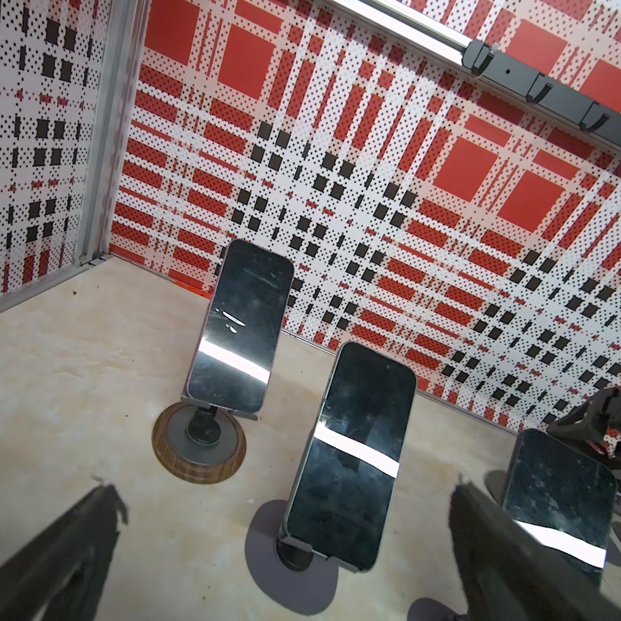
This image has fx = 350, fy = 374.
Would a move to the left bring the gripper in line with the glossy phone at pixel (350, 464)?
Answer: No.
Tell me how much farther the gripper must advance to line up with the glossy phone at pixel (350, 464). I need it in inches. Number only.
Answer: 4.9
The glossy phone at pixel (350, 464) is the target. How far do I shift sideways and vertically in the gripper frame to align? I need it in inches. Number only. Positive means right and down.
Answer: 2.1, 5.2
